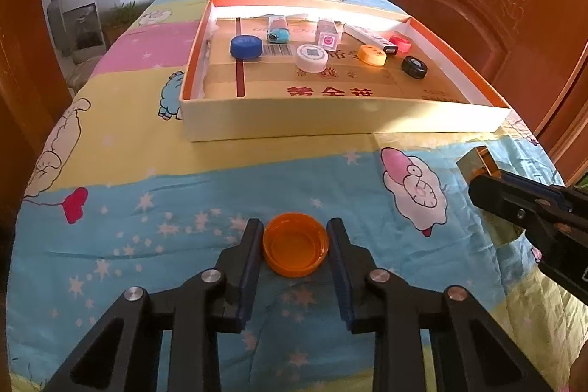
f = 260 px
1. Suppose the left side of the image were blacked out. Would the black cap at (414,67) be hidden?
no
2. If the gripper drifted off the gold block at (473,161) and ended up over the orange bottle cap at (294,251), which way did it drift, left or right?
left
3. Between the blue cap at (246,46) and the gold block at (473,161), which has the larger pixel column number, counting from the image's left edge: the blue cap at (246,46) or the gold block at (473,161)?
the gold block
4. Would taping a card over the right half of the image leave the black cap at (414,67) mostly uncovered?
no
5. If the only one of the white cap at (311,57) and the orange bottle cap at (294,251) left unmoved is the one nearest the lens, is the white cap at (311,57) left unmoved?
no
